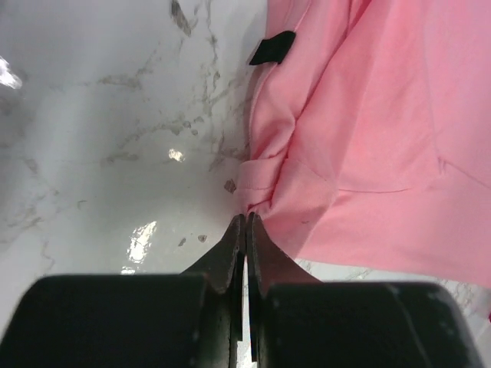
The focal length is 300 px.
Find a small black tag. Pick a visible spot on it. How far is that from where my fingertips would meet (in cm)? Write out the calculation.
Where the fingertips would meet: at (246, 222), depth ≈ 14.9 cm
Small black tag: at (273, 49), depth ≈ 15.4 cm
Ahead = object depth − fingertip depth = 15.4 − 14.9 = 0.5 cm
Right of the fingertips ≈ 1.4 cm
Down from the fingertips ≈ -8.9 cm
Total distance = √(ahead² + right² + down²) = √(0.5² + 1.4² + (-8.9)²) = 9.0 cm
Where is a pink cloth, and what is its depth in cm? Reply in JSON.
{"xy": [367, 172], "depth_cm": 21.6}
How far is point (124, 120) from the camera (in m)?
0.134
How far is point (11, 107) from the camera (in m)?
0.114
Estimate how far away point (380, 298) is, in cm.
3.2
